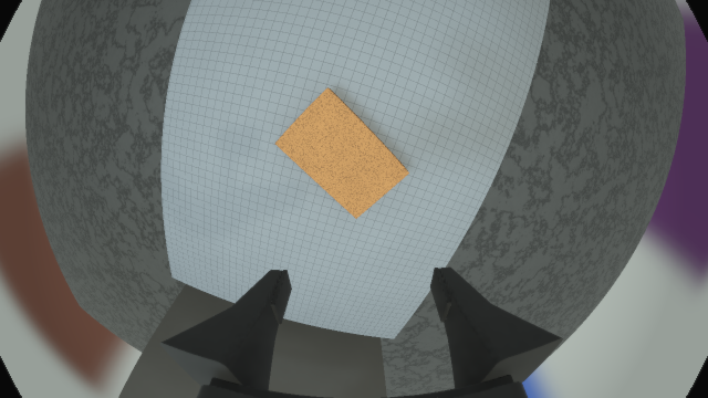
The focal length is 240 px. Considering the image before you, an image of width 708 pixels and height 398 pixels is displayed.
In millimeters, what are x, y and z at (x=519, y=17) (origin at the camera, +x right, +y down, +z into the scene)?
(276, -303, 251)

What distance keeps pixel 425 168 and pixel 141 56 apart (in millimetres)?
1797

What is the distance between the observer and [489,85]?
0.306 meters

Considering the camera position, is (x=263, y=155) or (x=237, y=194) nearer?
(x=263, y=155)

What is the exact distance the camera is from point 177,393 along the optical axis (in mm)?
291

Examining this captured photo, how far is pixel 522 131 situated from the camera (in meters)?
1.172

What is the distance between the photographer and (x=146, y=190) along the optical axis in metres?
1.284

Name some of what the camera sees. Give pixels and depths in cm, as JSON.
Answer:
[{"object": "box", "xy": [342, 154], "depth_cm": 31.4}]

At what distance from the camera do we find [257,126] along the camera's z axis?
0.330m

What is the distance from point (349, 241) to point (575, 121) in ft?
6.022

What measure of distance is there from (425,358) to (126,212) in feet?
10.390

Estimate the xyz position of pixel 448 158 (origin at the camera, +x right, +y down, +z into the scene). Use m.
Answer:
(0.148, -0.063, 0.354)

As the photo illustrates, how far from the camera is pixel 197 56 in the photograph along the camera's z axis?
277mm

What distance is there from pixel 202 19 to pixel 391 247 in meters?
0.507

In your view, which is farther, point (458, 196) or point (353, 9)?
point (458, 196)

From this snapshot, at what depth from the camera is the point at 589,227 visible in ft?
4.893

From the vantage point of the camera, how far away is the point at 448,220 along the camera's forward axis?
0.399 meters
